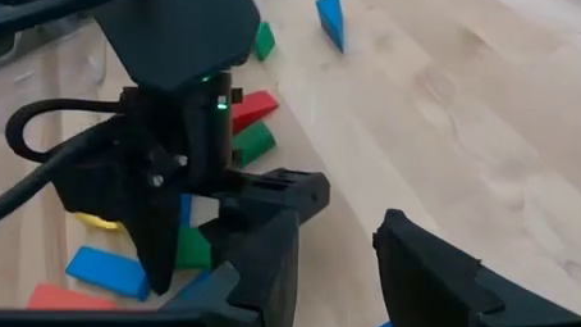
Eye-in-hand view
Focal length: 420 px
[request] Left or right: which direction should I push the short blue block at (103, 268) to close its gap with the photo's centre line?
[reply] Right
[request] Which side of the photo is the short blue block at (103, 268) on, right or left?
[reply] Left
